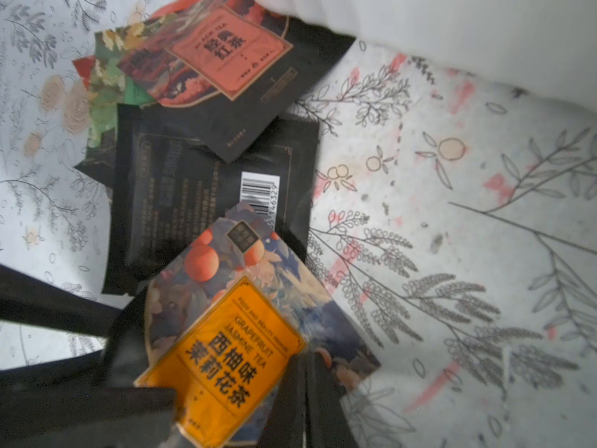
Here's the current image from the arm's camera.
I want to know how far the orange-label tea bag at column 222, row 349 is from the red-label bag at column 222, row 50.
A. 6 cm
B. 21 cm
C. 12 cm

C

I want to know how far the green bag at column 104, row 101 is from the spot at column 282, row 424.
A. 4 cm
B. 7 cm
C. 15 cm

C

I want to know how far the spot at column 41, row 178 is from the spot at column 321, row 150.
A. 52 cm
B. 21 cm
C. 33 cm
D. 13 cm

B

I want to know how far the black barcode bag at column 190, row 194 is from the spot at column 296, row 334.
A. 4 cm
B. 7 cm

B

